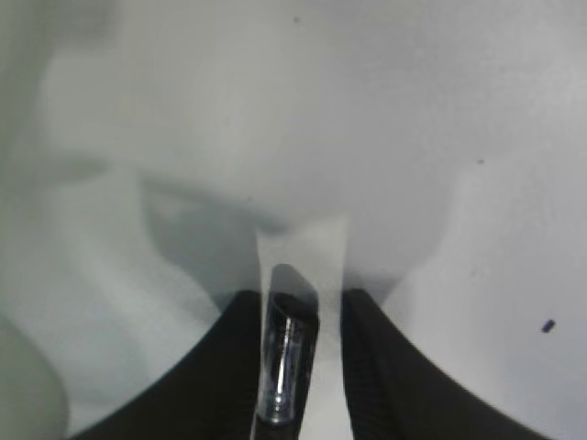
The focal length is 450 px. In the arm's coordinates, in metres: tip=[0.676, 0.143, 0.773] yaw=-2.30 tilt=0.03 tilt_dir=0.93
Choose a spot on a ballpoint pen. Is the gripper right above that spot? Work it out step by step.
Ballpoint pen: at (283, 368)
Going straight down, the gripper lands at: (302, 323)
Gap right in the image ≈ -0.005 m
Gap up in the image ≈ -0.003 m
Image right, in the arm's axes = (cos(yaw), sin(yaw)) = (cos(-2.30), sin(-2.30)) = (-0.666, -0.746)
Image up, in the arm's axes = (-sin(yaw), cos(yaw)) = (0.746, -0.666)
Move = gap right × image right + gap up × image up = -0.005 × (-0.666, -0.746) + (-0.003) × (0.746, -0.666) = (0.001, 0.006) m
Goal = tip + move = (0.676, 0.143) + (0.001, 0.006) = (0.677, 0.149) m
Distance to move = √(0.001² + 0.006²) = 0.006 m
Lined up (within 0.02 m)? 0.006 < 0.02, so yes
